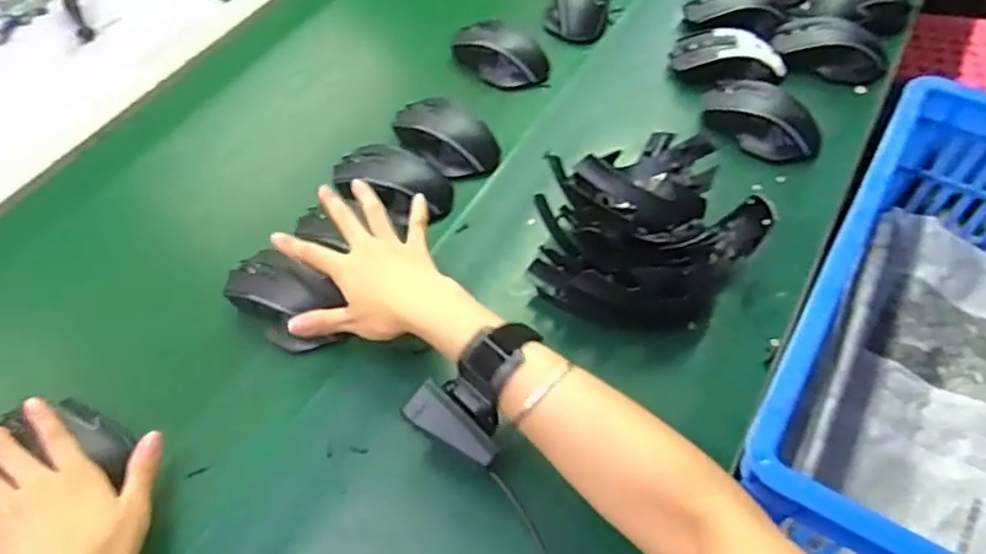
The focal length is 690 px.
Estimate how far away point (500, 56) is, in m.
0.748
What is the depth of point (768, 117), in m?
0.659
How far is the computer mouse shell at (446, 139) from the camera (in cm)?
68.6
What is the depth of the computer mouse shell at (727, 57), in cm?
71.9
